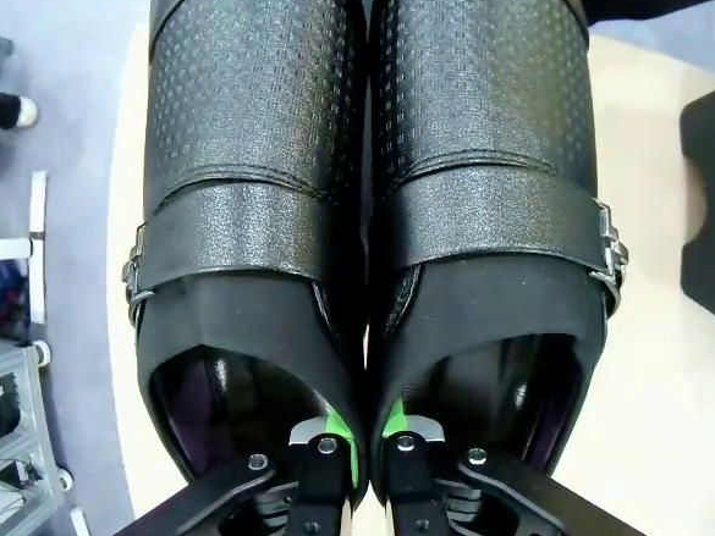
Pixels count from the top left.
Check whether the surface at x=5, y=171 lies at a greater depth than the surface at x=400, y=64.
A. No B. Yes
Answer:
B
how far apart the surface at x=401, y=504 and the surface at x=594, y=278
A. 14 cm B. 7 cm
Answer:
B
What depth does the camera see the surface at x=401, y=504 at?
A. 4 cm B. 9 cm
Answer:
B
